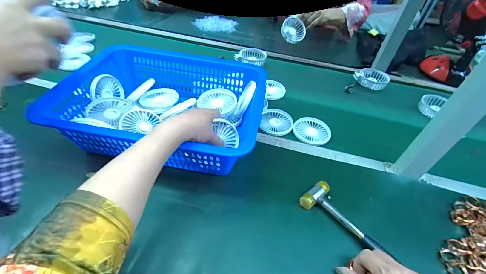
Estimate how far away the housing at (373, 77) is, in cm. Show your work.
Opposite edges: (354, 72), (388, 84)
Actual size ~ 11.2 cm
Size in pixels = sqrt((388 - 354)**2 + (84 - 72)**2) = 36 px
Focal length ~ 240 px
Depth = focal length * actual size / size in pixels = 240 * 11.2 / 36 = 74.7 cm
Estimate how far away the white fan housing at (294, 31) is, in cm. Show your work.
Opposite edges: (293, 15), (293, 44)
Actual size ~ 10.2 cm
Size in pixels = 44 - 15 = 29 px
Depth = focal length * actual size / size in pixels = 240 * 10.2 / 29 = 84.4 cm
